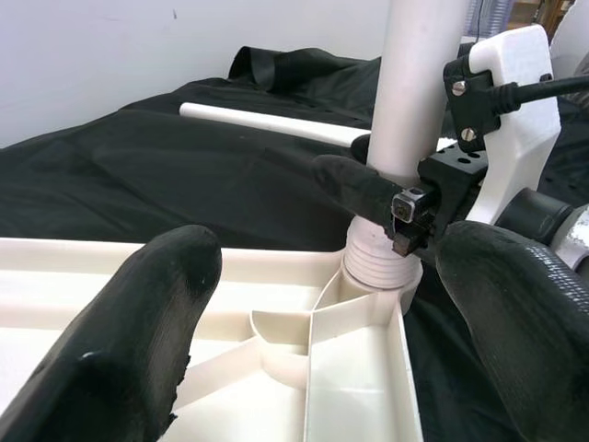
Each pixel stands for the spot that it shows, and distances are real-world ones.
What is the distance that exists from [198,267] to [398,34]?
0.543ft

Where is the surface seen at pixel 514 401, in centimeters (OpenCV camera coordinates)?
(4.2, 3.5, 7.2)

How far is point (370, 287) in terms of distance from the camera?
0.252 m

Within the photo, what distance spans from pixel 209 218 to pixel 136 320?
1.004 ft

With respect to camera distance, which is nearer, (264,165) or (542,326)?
(542,326)

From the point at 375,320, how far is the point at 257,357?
0.084 m

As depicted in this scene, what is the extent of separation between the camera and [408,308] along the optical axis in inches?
10.71

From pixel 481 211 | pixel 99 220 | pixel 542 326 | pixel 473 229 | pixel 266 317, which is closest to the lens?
pixel 542 326

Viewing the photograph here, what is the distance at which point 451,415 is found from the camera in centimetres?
21.6

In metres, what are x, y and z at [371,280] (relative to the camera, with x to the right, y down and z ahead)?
(0.049, 0.039, 0.248)

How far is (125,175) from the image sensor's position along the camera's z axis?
0.421m

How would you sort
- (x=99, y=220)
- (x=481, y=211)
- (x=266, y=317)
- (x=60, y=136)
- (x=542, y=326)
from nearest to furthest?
(x=542, y=326), (x=481, y=211), (x=266, y=317), (x=99, y=220), (x=60, y=136)

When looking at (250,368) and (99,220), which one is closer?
(250,368)

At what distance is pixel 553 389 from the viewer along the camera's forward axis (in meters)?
0.062

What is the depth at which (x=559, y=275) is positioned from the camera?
65 mm

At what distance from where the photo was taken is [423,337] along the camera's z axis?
0.857ft

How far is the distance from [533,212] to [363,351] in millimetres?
130

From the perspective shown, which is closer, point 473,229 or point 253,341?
point 473,229

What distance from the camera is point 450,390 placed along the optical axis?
228mm

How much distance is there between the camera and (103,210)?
375 mm

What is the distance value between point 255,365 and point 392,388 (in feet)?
0.270

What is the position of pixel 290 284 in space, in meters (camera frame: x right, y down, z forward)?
(-0.006, 0.048, 0.288)

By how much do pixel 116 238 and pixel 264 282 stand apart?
0.503ft
